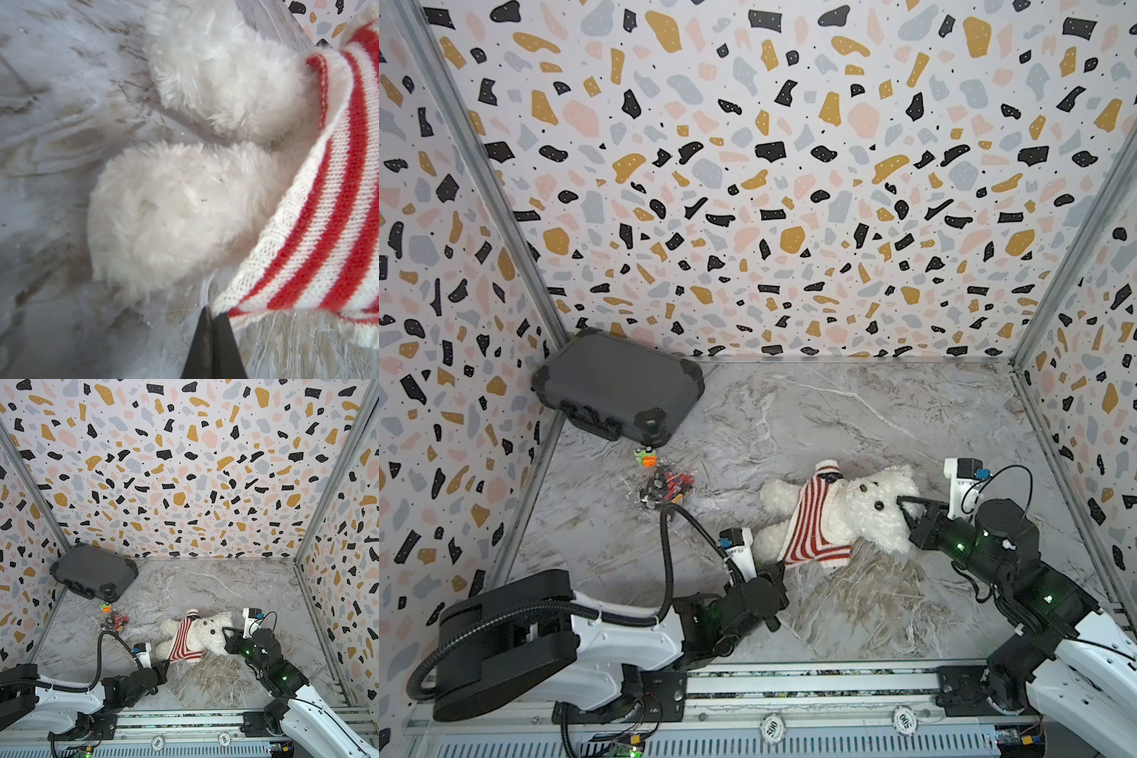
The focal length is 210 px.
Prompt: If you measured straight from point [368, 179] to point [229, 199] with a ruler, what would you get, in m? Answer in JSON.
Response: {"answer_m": 0.06}

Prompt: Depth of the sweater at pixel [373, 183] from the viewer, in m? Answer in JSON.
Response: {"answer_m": 0.09}

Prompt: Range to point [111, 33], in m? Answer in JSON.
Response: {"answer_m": 0.16}

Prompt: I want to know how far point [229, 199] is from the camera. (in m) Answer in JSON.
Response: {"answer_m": 0.10}

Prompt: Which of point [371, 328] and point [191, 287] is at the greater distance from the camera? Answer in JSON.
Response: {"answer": "point [191, 287]"}

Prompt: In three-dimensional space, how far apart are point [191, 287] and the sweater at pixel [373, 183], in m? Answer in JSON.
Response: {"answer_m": 0.12}

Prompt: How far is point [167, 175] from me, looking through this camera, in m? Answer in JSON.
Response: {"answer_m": 0.09}

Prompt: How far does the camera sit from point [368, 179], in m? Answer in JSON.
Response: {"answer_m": 0.09}

